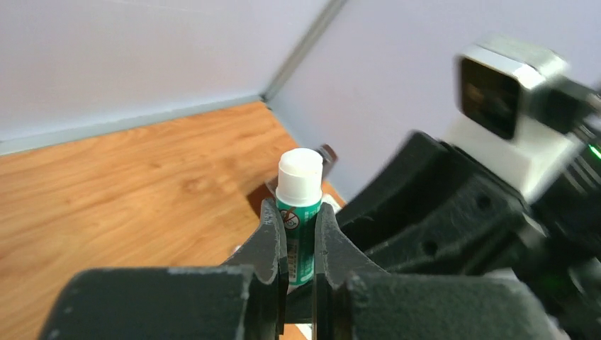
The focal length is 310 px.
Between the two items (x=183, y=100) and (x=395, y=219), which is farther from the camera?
(x=183, y=100)

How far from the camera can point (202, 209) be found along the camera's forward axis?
1.873 feet

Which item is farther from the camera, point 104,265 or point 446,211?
point 104,265

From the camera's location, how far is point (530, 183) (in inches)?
6.05

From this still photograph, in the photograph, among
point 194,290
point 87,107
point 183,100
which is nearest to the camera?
point 194,290

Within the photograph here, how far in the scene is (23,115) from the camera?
43.8 centimetres

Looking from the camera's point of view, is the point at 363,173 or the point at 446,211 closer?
the point at 446,211

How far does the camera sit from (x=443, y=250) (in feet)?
0.470

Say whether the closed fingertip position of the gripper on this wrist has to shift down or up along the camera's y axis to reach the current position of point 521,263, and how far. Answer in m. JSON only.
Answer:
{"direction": "down", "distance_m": 0.028}

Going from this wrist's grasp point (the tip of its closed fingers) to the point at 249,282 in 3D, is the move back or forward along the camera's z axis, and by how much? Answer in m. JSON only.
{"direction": "back", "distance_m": 0.111}

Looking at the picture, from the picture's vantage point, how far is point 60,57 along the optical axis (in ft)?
1.324

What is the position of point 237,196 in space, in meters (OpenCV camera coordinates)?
(-0.142, 0.049, 0.639)

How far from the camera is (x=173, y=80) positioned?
603mm

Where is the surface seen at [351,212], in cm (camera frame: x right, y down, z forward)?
(2.7, 2.3, 18.0)

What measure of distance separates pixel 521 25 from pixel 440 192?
2.078ft

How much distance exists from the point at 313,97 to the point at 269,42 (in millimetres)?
208

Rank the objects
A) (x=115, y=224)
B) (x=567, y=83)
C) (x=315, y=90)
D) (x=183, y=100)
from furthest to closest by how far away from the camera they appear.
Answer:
(x=315, y=90) > (x=183, y=100) > (x=115, y=224) > (x=567, y=83)

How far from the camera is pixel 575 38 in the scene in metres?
0.567

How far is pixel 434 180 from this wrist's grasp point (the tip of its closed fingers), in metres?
0.079

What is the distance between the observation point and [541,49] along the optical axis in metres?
0.144

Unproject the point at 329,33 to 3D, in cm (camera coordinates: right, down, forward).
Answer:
(6.2, -36.3, 79.6)

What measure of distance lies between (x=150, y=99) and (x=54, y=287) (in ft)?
1.204

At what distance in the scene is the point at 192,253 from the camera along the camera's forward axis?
1.679 feet

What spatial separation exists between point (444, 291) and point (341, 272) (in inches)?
1.63

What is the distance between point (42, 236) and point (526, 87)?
1.754 feet

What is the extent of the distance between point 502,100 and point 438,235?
74mm

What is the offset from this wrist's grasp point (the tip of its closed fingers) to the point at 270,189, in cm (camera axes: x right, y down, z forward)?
(-7.0, 1.6, 46.5)
